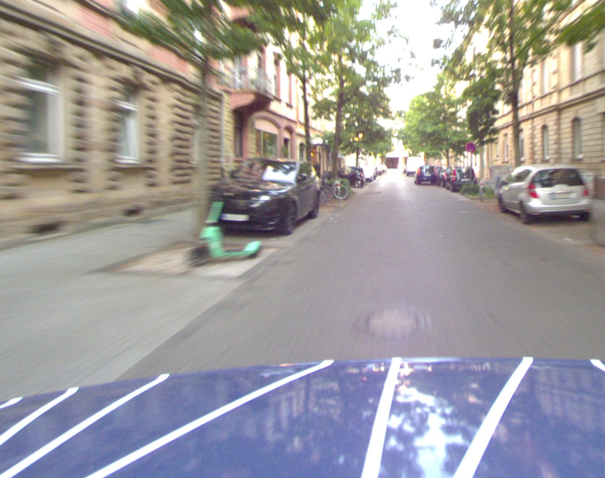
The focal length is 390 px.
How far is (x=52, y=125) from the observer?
29.4ft

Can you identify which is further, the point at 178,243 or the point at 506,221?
the point at 506,221

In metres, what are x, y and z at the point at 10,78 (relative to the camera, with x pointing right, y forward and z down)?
(-4.83, 7.67, -2.84)

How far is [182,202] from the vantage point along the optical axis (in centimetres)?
1355

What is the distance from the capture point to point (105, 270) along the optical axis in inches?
287

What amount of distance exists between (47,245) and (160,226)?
2.77m

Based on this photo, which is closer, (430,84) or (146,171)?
(146,171)

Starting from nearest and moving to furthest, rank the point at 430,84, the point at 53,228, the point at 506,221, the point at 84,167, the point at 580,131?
the point at 53,228 < the point at 84,167 < the point at 506,221 < the point at 580,131 < the point at 430,84

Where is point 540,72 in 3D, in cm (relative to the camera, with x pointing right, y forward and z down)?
(1277, 1742, -875)

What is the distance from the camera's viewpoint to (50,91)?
8840 mm

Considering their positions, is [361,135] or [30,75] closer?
[30,75]

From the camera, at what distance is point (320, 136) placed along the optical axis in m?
30.8

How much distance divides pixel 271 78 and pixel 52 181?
1489 centimetres

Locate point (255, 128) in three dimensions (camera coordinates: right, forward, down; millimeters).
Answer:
(-2095, 19330, -5401)

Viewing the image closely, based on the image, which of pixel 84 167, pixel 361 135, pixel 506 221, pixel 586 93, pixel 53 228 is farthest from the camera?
pixel 361 135

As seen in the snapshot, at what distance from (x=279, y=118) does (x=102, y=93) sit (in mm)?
14149

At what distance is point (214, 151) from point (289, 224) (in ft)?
24.0

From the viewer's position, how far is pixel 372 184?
32.6 m

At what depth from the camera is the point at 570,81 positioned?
1448cm

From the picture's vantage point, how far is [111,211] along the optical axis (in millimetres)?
10449

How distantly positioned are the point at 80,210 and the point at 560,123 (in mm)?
18559

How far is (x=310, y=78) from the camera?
13743mm

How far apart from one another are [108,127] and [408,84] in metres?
13.3
